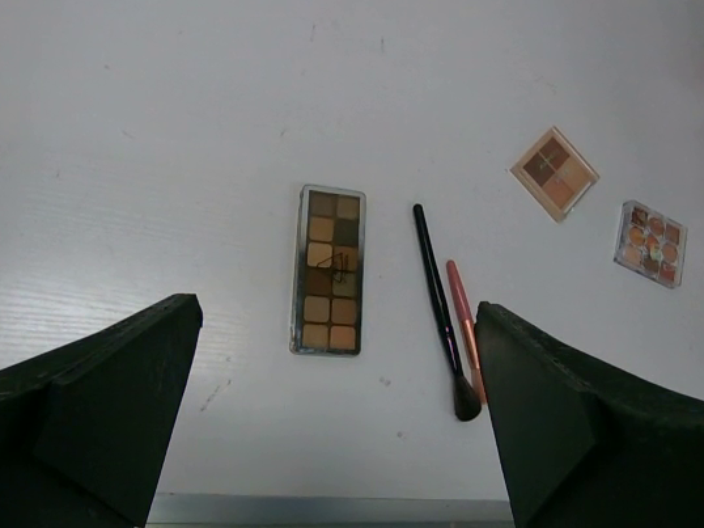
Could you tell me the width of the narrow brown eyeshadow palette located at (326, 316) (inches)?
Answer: About 2.0 in.
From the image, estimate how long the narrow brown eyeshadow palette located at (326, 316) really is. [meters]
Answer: around 0.128 m
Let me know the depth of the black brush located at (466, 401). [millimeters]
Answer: It's roughly 397 mm from the lens.
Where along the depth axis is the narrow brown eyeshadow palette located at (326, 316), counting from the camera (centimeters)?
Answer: It's about 38.3 cm away.
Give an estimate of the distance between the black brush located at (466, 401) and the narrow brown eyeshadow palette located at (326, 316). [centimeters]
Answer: Best guess: 12.8 cm.
